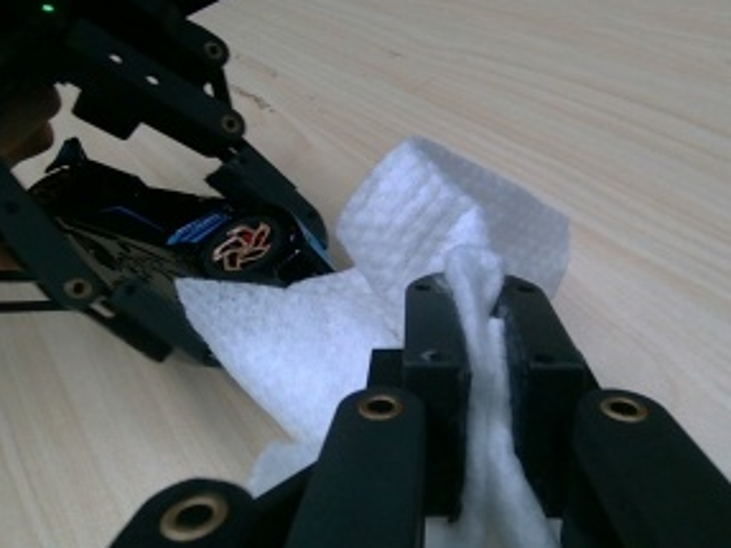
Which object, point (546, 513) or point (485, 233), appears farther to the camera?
point (485, 233)

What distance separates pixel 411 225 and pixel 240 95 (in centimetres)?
27.0

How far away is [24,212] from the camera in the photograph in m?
0.14

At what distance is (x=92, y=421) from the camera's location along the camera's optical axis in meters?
0.21

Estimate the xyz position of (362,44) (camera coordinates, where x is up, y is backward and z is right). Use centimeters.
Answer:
(14.8, -36.0, -0.1)

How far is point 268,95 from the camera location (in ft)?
1.14

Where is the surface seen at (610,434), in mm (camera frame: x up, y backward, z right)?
(-18, -61, 28)

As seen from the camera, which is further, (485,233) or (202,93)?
(202,93)

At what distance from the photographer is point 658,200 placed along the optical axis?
0.20 m

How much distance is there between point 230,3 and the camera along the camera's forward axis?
47.8 centimetres

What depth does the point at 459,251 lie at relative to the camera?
10.9 cm

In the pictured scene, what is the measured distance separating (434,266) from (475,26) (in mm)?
270

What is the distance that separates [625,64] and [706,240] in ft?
0.42

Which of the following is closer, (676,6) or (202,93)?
(202,93)

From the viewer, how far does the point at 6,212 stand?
0.14 m

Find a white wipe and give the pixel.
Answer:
[296, 342]

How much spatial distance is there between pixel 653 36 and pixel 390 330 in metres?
0.26

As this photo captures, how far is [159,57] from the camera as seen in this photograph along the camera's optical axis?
0.555 feet
